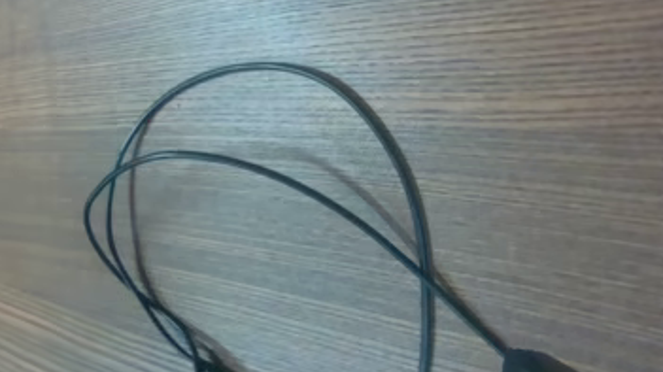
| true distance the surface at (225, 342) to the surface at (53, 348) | 162 millimetres |
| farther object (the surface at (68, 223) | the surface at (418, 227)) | the surface at (68, 223) |
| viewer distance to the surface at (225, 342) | 325 millimetres |
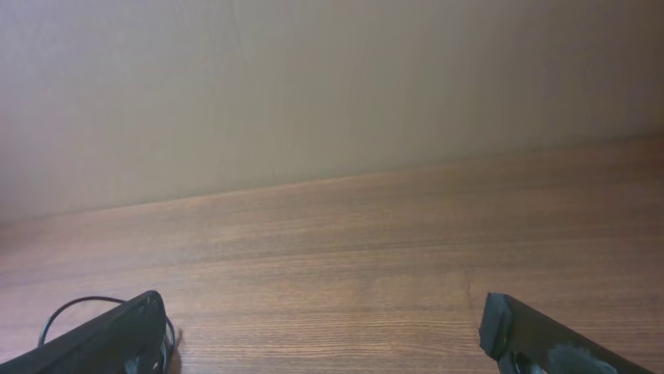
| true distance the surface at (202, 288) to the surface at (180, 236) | 168 millimetres |
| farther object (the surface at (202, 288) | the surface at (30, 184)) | the surface at (30, 184) |
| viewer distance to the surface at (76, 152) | 693 millimetres |
